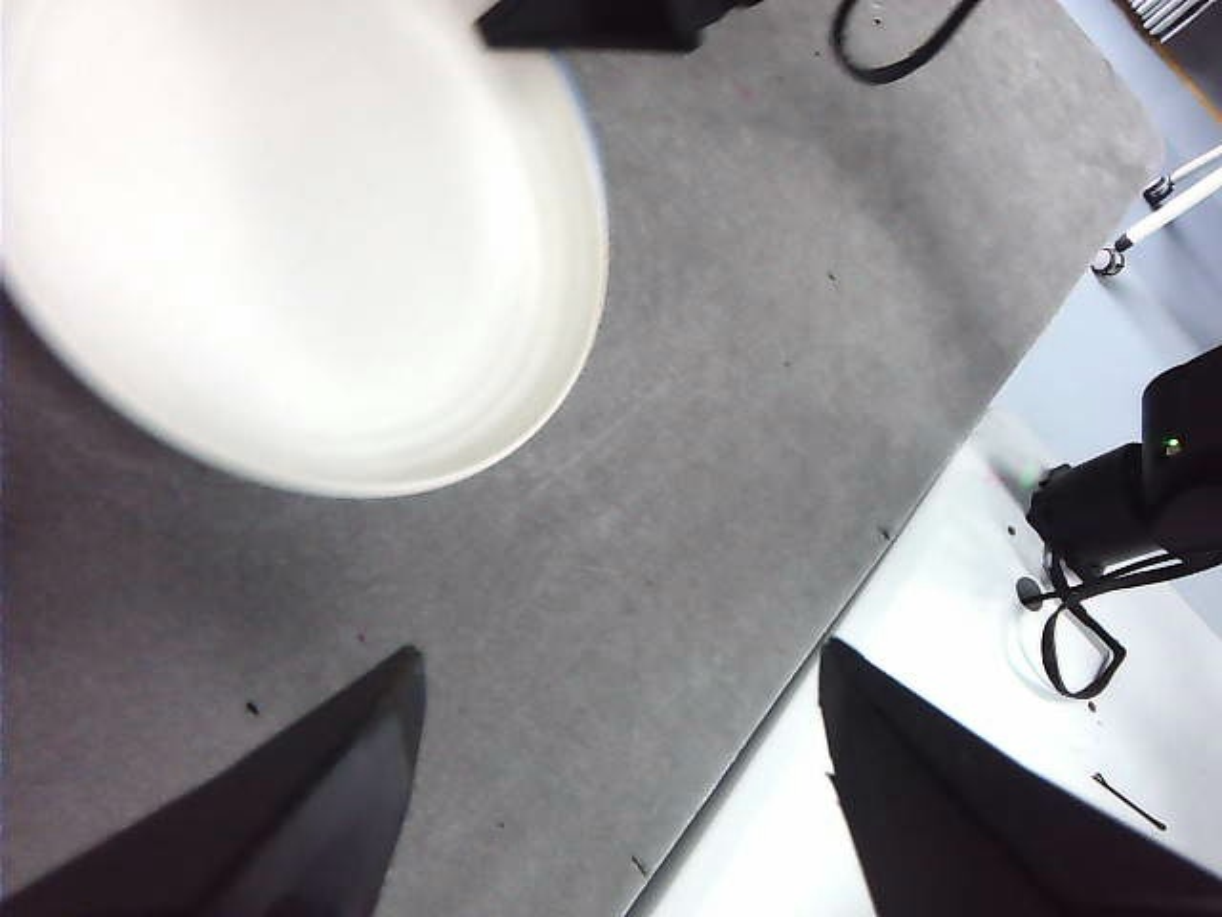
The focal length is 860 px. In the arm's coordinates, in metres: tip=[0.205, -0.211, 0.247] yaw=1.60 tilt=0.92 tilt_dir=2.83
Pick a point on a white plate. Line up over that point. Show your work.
White plate: pixel (289, 230)
Spot straight below the gripper: (375, 820)
Offset right in the image ≈ -0.065 m
Offset up in the image ≈ 0.174 m
Image right, in the arm's axes = (cos(yaw), sin(yaw)) = (cos(1.60), sin(1.60)) = (-0.029, 1.000)
Image up, in the arm's axes = (-sin(yaw), cos(yaw)) = (-1.000, -0.029)
Move = offset right · image right + offset up · image up = -0.065 · (-0.029, 1.000) + 0.174 · (-1.000, -0.029) = (-0.172, -0.070) m
Target = tip + move = (0.205, -0.211) + (-0.172, -0.070) = (0.033, -0.281) m
Length of the move = √((-0.172)² + (-0.070)²) = 0.186 m
Lined up to begin with (within 0.02 m)? 0.186 ≥ 0.02, so no
